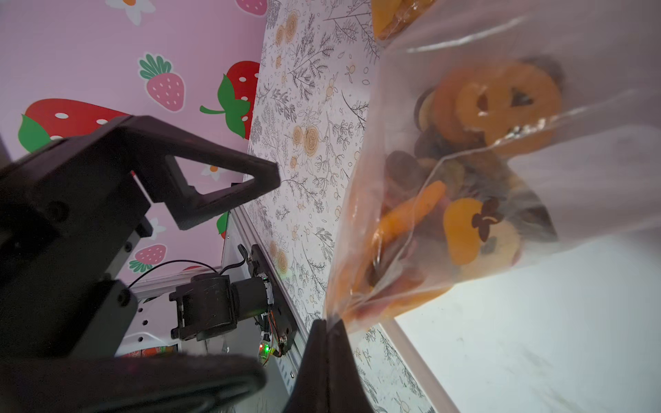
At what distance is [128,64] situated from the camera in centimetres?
41.5

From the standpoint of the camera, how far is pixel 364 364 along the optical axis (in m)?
0.252

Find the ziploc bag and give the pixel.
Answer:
(464, 171)

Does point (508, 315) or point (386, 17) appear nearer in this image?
point (508, 315)

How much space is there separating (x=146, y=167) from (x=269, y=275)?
1.135 feet

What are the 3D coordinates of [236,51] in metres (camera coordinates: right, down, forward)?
(-0.191, -0.299, 0.492)

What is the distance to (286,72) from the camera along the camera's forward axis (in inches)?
14.88

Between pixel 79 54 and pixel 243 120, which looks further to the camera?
pixel 243 120

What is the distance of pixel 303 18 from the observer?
0.334 meters

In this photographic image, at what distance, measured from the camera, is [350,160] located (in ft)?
0.859

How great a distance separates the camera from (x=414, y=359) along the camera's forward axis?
0.194 metres

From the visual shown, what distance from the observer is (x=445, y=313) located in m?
0.177

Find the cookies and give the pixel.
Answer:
(501, 107)

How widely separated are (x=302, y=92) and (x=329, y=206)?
0.550 feet

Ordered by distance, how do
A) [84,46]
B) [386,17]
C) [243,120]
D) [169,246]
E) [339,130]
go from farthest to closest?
[169,246] > [243,120] > [84,46] > [339,130] > [386,17]

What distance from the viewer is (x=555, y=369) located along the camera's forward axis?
0.128m

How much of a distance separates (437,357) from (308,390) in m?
0.168

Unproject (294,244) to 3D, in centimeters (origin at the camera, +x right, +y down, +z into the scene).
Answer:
(-5.1, 6.3, 37.1)

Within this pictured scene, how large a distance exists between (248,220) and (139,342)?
0.920 ft
